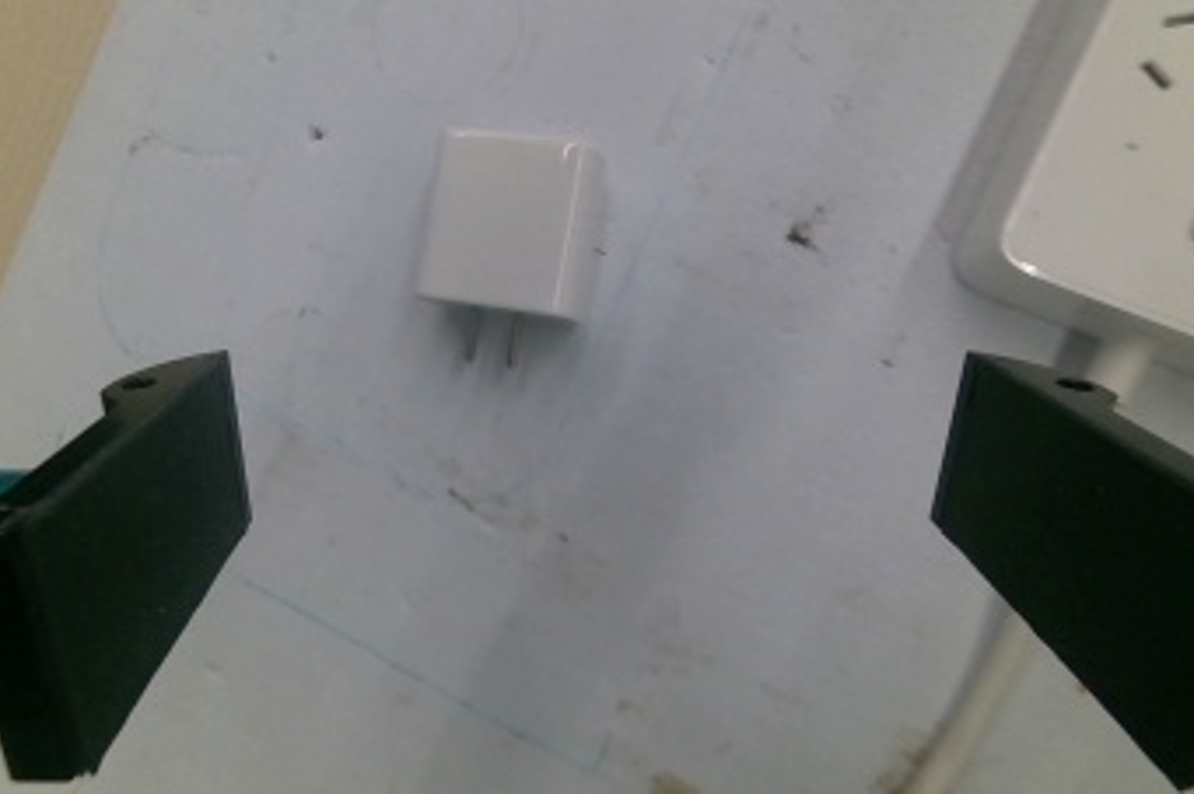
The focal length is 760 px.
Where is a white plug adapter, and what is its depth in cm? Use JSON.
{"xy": [512, 222], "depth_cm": 20.8}
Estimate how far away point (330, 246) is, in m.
0.25
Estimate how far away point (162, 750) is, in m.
0.25
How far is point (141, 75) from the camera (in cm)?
26.4
